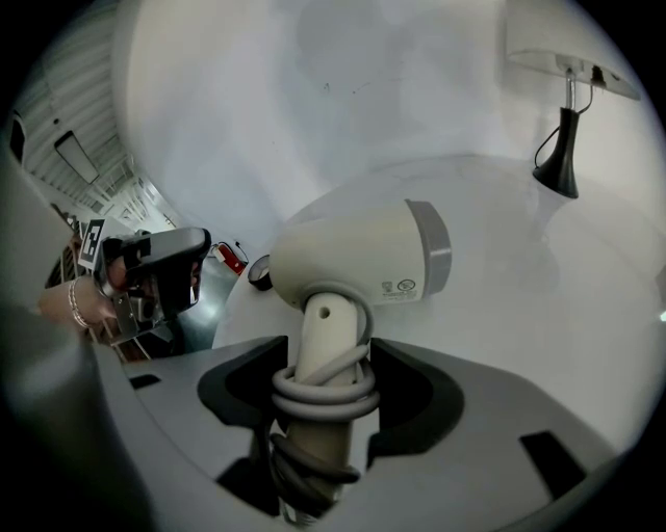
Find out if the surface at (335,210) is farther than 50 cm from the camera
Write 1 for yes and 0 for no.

0

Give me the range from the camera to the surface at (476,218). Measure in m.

0.156 m

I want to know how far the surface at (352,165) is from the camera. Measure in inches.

16.3 in

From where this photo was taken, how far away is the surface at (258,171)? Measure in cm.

56.7 cm

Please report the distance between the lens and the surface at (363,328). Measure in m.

0.089 m

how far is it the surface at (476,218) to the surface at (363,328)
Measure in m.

0.201 m

